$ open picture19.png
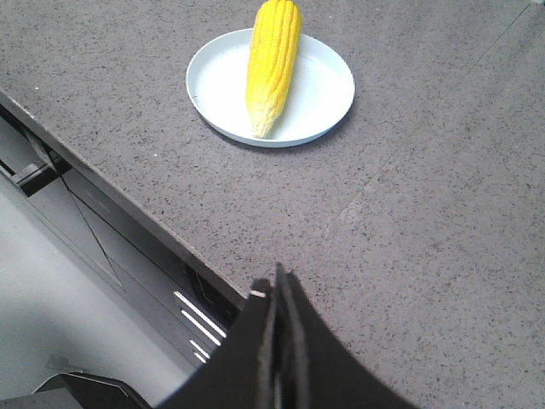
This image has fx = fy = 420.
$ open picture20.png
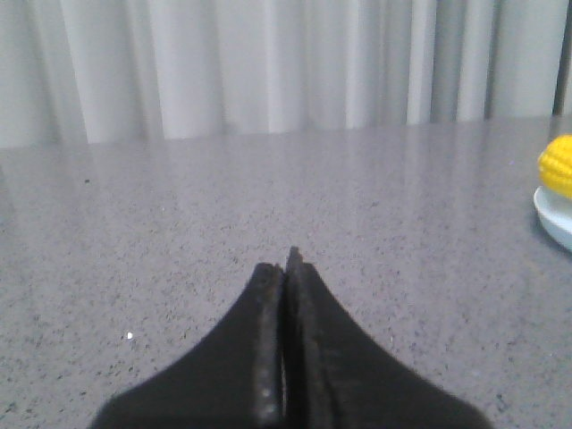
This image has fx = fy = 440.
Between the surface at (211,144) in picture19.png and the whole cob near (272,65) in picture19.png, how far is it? 10.3 cm
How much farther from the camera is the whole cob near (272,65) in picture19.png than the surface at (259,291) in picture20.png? 32.7 cm
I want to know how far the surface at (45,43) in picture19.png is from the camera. 49.9 cm
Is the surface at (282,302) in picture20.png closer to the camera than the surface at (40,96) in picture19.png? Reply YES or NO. YES
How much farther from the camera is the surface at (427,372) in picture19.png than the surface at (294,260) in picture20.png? 19.2 cm
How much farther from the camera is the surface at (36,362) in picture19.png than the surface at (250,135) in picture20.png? 30.8 cm
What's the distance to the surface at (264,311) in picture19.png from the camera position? 9.3 cm
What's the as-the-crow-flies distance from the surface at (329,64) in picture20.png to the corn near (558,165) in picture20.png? 43.8 cm
